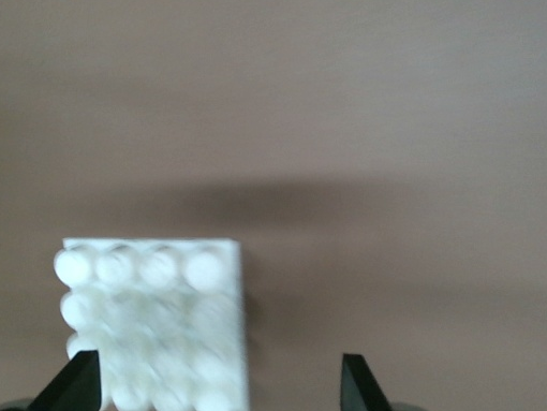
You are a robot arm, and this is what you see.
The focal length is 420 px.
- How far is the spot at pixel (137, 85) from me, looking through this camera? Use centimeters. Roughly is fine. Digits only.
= 27
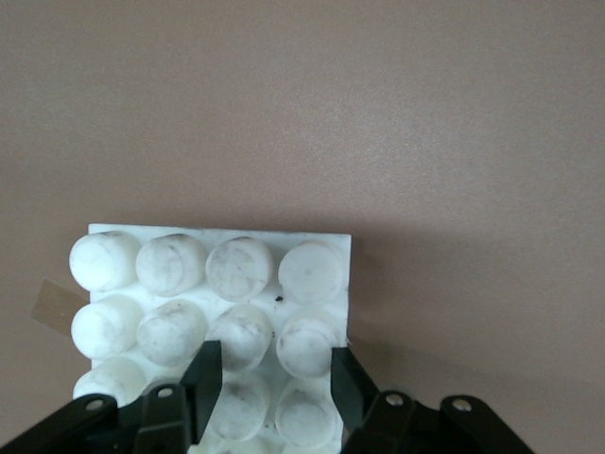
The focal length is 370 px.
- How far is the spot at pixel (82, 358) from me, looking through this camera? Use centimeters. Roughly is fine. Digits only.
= 19
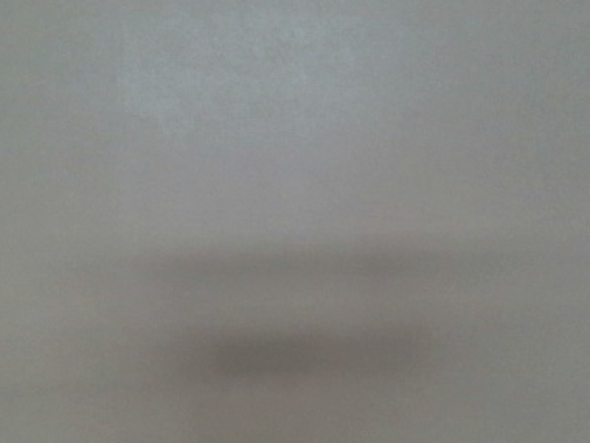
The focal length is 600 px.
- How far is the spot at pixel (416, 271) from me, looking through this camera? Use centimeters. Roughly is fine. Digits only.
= 56
